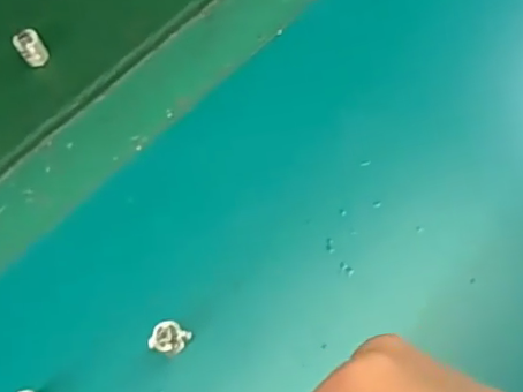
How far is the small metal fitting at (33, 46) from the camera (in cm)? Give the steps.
Opposite edges: (20, 31), (43, 66)
Real span ≈ 2.7 cm
Apparent span = √((43 − 20)² + (66 − 31)²) = 42 px
Focal length ≈ 670 px
Depth = focal length × real span ÷ apparent span = 670 × 2.7 ÷ 42 = 43.1 cm
